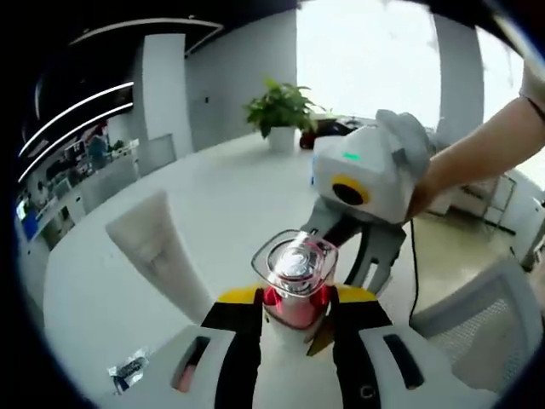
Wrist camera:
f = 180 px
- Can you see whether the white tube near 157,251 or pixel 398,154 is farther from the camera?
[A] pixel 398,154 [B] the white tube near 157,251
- B
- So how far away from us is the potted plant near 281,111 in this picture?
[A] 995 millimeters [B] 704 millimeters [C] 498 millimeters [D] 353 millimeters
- B
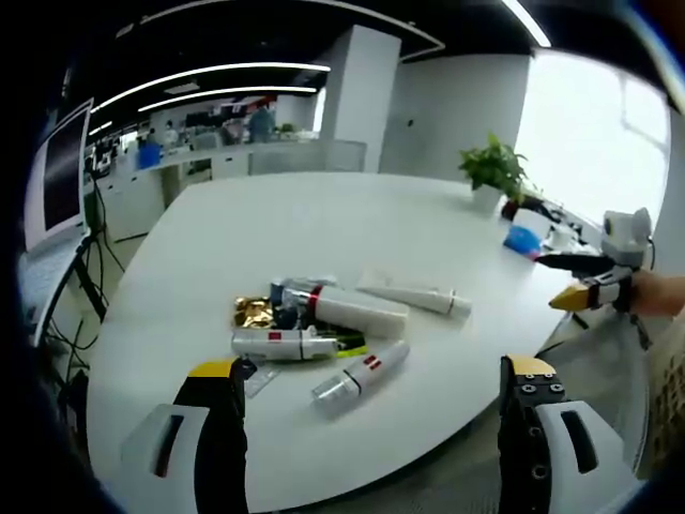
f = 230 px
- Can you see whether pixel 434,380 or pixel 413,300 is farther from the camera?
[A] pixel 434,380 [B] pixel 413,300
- B
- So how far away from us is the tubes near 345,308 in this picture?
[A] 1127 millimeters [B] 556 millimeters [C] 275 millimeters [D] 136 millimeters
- C
